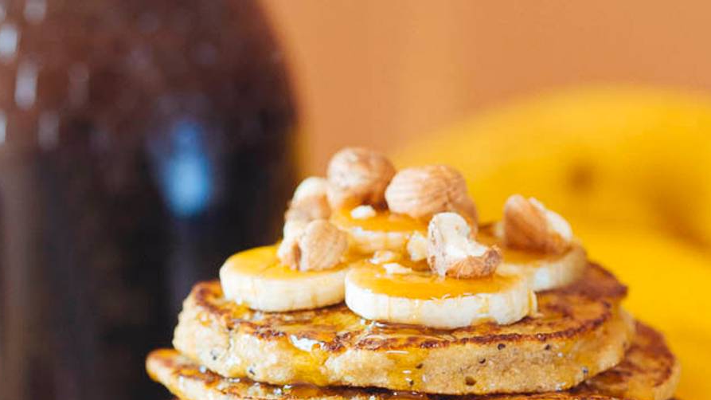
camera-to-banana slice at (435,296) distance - 0.351 m.
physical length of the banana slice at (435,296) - 0.032 m.
